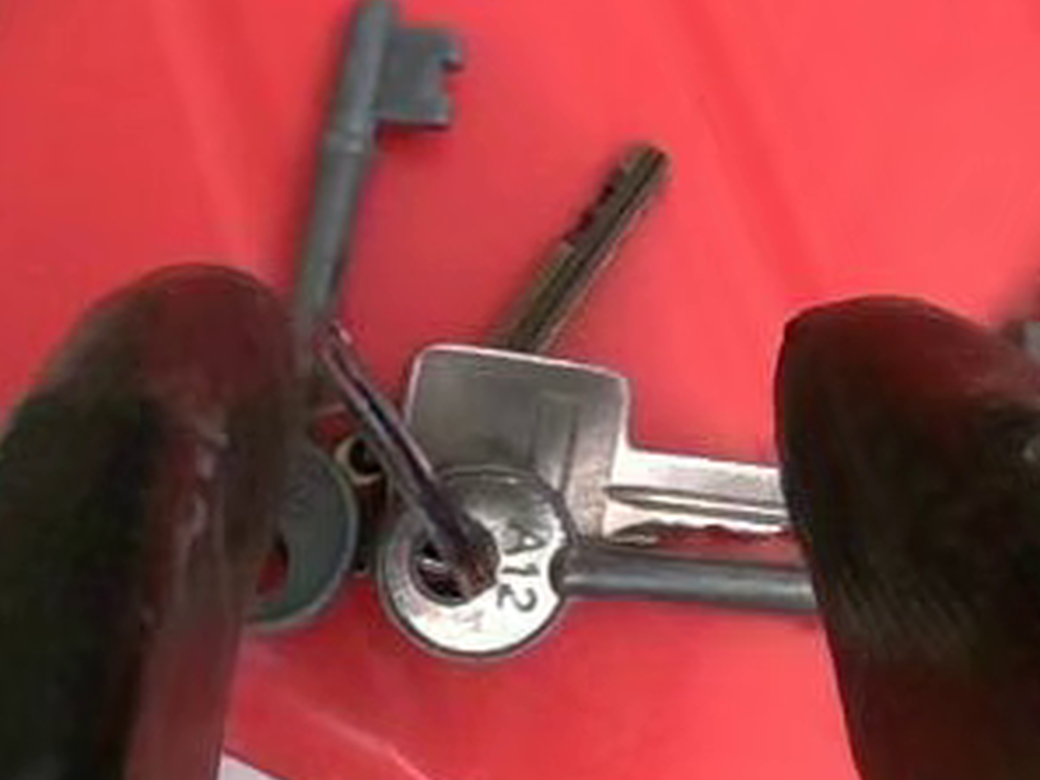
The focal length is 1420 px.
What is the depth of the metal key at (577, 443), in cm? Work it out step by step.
Physical size ≈ 3.9 cm
Endpoints: (415, 369), (771, 533)
Size in the image = √((771 - 415)² + (533 - 369)²) = 392 px
Depth = focal length × physical size / size in the image = 1420 × 3.9 / 392 = 14.1 cm
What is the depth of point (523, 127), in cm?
15.1
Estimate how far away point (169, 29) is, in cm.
15.3
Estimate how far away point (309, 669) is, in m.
0.14
